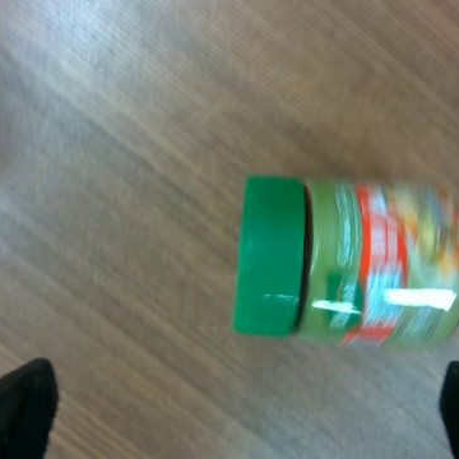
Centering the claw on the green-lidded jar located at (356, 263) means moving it 36 mm right and 3 mm up.
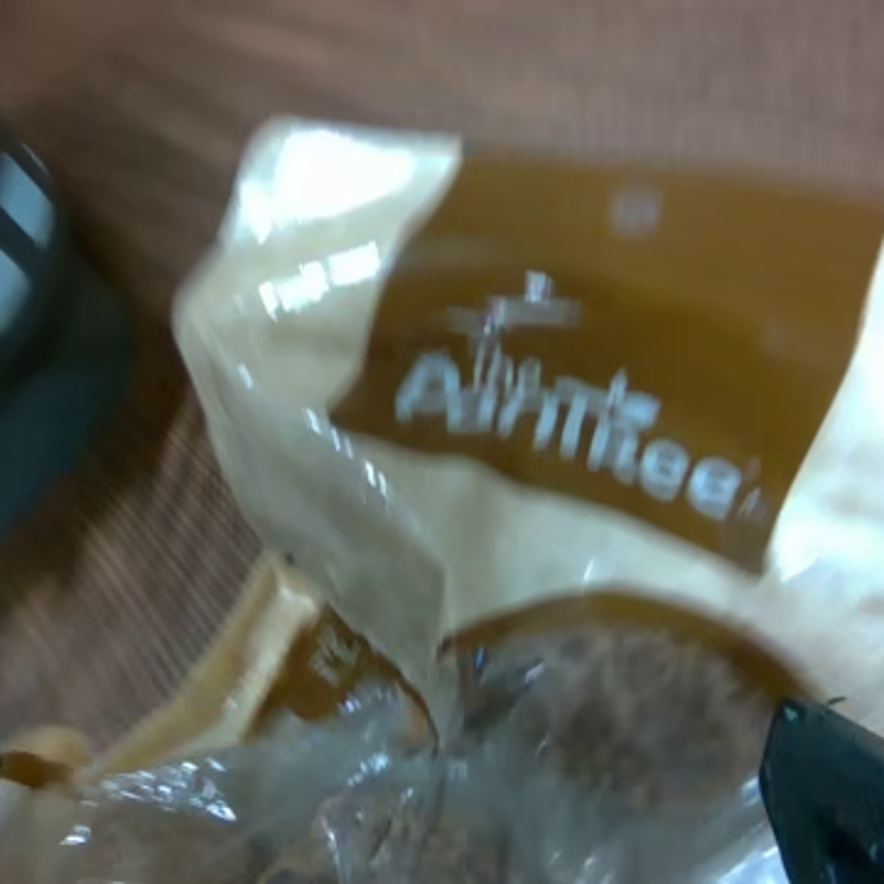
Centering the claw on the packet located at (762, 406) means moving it 55 mm right and 28 mm up.
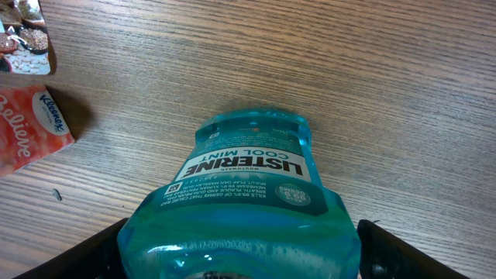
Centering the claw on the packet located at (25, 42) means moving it 160 mm left and 60 mm up.
